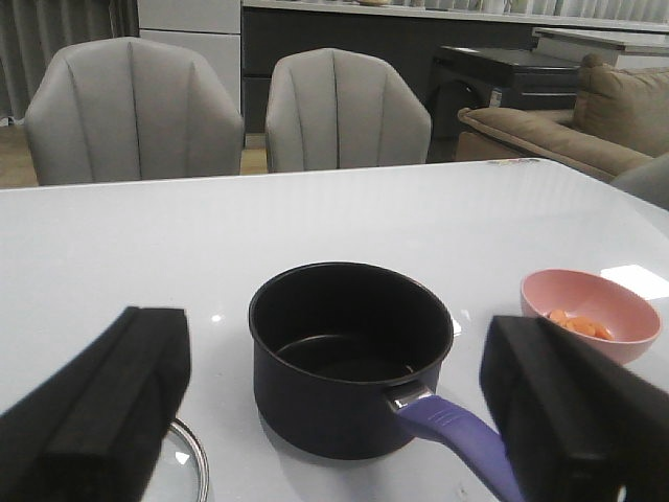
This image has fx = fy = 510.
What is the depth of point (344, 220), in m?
0.801
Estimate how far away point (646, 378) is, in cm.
51.8
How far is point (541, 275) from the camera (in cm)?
57.3
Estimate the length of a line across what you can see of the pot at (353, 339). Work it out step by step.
True size: about 15.3 cm
Edge pixels: (372, 456), (415, 281)
Size in pixels = sqrt((415 - 372)^2 + (456 - 281)^2) = 180 px
